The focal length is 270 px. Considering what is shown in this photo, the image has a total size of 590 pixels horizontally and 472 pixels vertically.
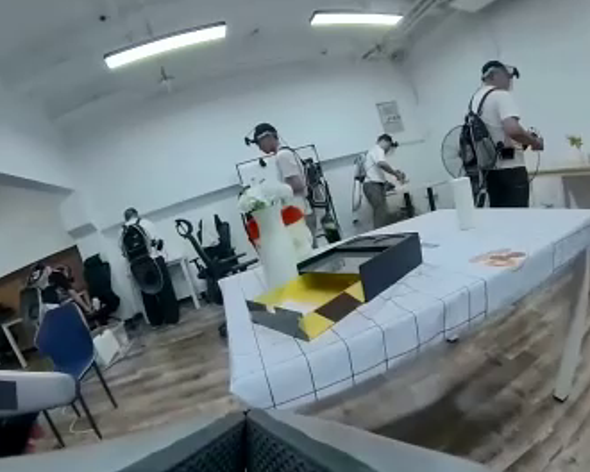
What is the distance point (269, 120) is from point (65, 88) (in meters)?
2.809

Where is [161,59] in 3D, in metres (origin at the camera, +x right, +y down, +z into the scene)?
(-1.607, -2.326, 2.968)

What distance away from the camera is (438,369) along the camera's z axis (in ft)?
4.122

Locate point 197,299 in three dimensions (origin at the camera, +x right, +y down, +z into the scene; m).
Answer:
(-1.289, 0.832, 3.357)

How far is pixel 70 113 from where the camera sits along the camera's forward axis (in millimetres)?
2977

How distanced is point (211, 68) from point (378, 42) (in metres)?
2.671

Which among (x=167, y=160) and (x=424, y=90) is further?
(x=424, y=90)

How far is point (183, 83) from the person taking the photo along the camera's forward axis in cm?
356.2

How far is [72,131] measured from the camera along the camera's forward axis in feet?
10.256

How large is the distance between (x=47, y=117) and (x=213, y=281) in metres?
3.241

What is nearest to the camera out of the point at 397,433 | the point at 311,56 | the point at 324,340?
the point at 324,340

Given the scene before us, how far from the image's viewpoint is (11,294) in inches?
95.52

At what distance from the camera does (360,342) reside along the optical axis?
1.351ft

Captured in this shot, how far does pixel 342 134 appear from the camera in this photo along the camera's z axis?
422.6 cm

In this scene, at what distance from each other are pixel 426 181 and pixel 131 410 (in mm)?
5109

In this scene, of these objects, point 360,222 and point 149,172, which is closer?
point 149,172

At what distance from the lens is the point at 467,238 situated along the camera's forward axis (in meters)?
0.787

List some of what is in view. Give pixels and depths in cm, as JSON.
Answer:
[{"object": "box", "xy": [335, 278], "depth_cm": 60.2}]
